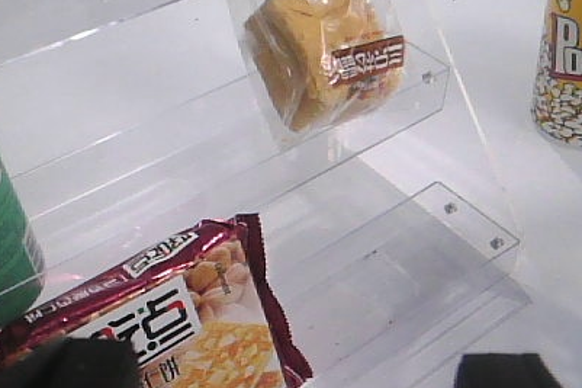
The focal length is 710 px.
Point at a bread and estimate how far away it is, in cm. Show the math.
Pixel: (296, 29)
Edge pixels: (261, 76), (379, 26)
Size in pixels = √((379 − 261)² + (76 − 26)²) = 128 px
Actual size ≈ 7.3 cm
Distance from the camera = focal length × actual size / size in pixels = 710 × 7.3 / 128 = 40.5 cm
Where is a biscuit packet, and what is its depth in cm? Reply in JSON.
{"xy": [193, 304], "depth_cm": 35.2}
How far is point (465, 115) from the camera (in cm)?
62.1
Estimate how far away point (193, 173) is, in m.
0.58
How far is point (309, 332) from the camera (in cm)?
46.7
